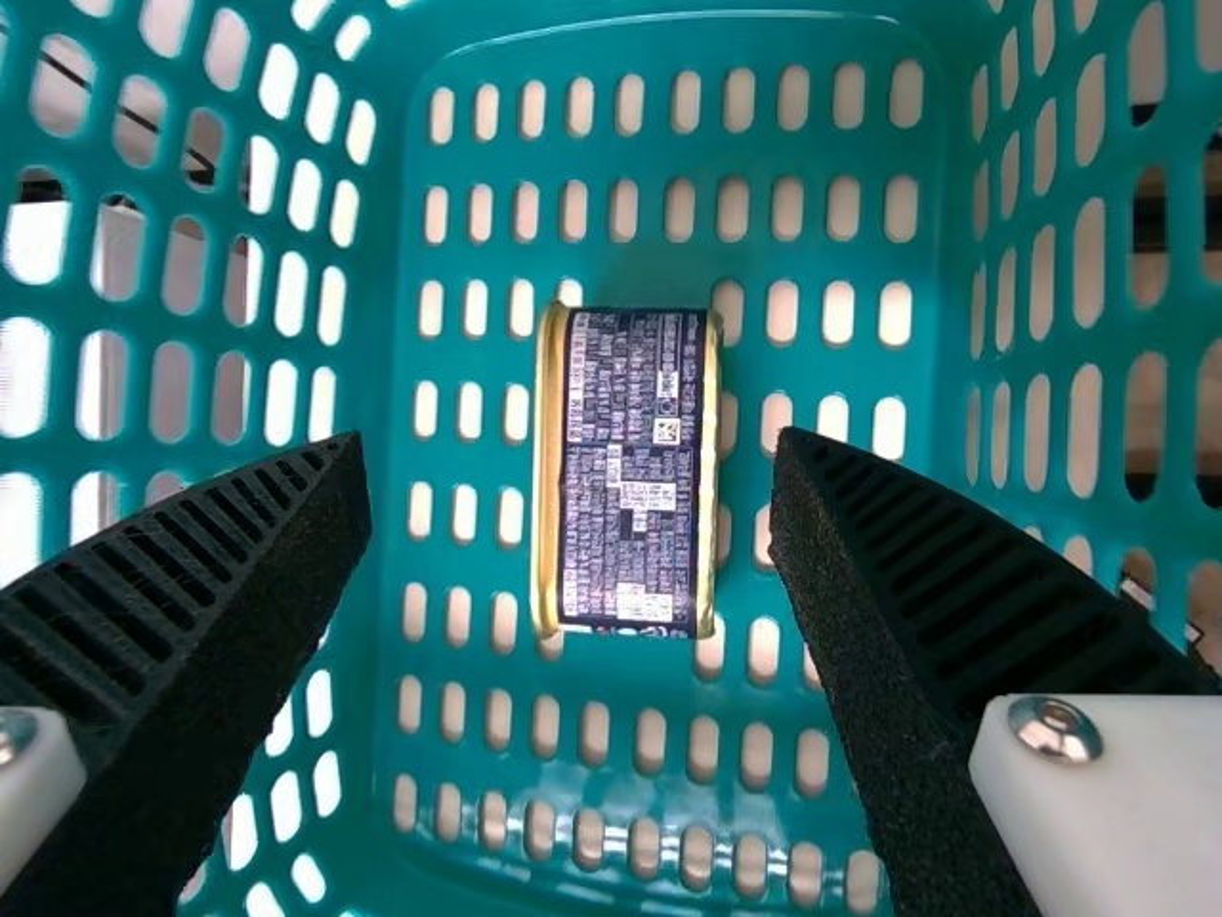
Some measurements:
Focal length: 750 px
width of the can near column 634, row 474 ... 5 cm
